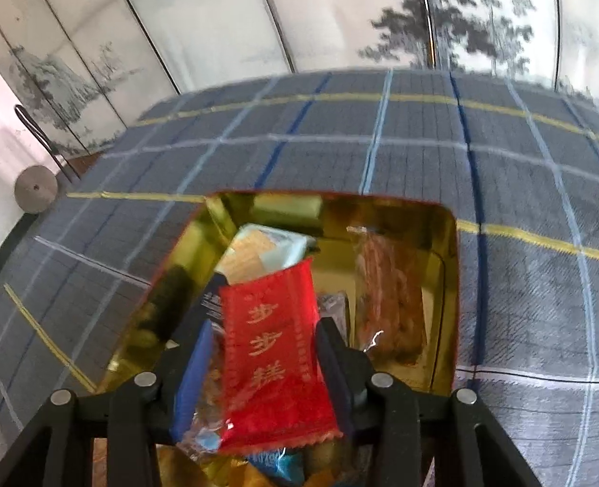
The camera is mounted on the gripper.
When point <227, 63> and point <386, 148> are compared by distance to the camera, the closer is point <386, 148>.
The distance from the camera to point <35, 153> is 175.0 centimeters.
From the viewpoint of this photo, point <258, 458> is 11.5 centimeters away.
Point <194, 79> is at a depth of 98.1 centimeters.
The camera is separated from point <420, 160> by 25.7 centimeters.
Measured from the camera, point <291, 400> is 11.1 centimeters away.
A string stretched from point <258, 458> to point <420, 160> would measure 26.8 centimeters.
